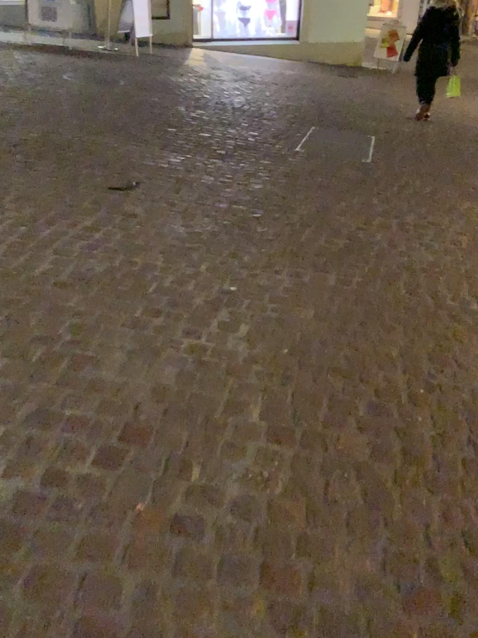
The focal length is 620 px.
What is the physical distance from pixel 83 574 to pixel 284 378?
99cm

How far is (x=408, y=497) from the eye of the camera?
1.71 metres

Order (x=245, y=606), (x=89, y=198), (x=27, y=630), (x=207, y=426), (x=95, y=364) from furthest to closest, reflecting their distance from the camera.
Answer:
(x=89, y=198)
(x=95, y=364)
(x=207, y=426)
(x=245, y=606)
(x=27, y=630)

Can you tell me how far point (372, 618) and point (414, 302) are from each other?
5.63ft

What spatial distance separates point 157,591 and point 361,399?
99 centimetres

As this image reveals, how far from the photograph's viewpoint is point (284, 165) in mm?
4695

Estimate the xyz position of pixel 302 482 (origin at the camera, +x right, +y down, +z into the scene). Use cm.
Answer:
(17, 45, 172)

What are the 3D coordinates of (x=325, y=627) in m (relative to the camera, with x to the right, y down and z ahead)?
(0.18, 0.66, 1.33)

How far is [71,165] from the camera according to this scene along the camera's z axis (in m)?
4.20

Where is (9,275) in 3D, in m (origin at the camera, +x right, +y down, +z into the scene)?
(-0.97, -0.18, 2.66)

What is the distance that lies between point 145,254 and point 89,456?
4.69ft

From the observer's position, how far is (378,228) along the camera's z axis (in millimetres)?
3717

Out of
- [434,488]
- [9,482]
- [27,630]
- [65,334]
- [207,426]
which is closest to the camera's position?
[27,630]

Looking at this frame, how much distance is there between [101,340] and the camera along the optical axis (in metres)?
2.26

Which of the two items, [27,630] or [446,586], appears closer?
[27,630]

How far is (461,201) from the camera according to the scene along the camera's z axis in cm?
443

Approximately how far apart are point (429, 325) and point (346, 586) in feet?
4.76

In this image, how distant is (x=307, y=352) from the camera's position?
7.67ft

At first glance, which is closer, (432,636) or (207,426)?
(432,636)

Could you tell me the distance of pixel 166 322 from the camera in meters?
2.43

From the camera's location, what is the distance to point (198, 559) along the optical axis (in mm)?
1459

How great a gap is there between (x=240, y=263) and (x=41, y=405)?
4.46 feet
